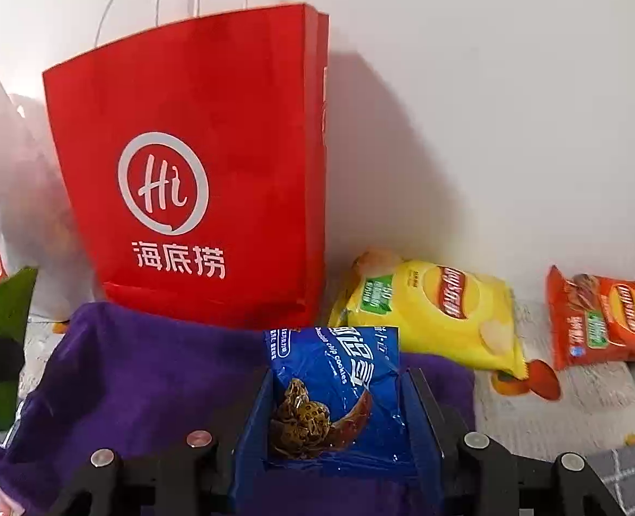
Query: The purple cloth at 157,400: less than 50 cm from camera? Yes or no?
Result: Yes.
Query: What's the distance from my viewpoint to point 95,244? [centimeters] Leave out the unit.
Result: 27.0
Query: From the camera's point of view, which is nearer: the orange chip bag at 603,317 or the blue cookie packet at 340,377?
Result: blue cookie packet
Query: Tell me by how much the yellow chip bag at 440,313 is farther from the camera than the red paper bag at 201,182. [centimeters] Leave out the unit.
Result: 6.1
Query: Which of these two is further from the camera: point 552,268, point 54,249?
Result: point 552,268
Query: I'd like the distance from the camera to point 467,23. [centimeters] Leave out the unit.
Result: 22.2
